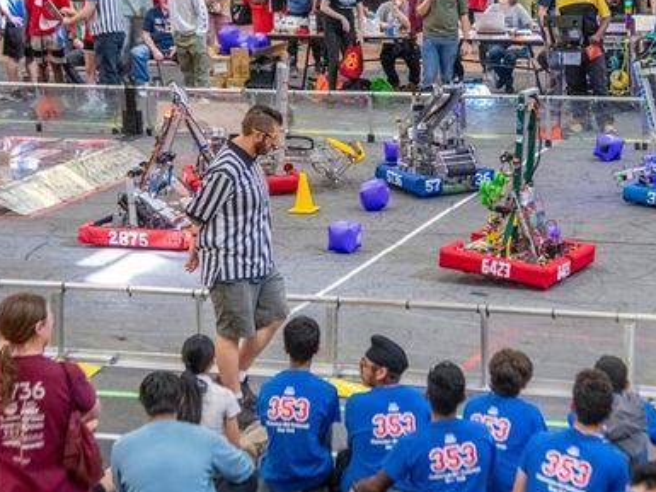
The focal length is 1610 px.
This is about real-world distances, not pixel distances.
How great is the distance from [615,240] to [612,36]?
22.9 feet

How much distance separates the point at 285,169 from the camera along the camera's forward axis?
16.6 meters

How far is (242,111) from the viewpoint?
1735 cm

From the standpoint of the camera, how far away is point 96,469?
7.05m

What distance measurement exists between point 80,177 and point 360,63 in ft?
18.4

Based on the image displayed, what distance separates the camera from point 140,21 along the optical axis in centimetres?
2195

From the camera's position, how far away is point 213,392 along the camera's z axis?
8572 millimetres

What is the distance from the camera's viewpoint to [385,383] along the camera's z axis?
8429 millimetres

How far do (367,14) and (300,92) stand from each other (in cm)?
593

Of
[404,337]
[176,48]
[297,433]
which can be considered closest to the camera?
[297,433]

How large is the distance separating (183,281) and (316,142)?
15.2 ft

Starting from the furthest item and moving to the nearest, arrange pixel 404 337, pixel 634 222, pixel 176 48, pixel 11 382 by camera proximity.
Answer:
pixel 176 48, pixel 634 222, pixel 404 337, pixel 11 382

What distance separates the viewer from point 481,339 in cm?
990

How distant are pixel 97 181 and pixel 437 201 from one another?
364 centimetres

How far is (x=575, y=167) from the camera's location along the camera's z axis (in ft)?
55.8

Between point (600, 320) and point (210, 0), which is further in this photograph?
point (210, 0)

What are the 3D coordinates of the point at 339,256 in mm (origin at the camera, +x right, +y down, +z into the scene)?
(103, 87, 13839)

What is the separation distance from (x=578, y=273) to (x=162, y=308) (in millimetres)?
3841

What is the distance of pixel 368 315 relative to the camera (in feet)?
33.4

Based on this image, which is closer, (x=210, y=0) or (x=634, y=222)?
(x=634, y=222)

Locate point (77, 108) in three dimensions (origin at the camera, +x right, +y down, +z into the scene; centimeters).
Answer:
(-292, -161, 1910)

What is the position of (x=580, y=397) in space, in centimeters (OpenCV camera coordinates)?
(114, 69, 729)

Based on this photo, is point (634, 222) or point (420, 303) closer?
point (420, 303)
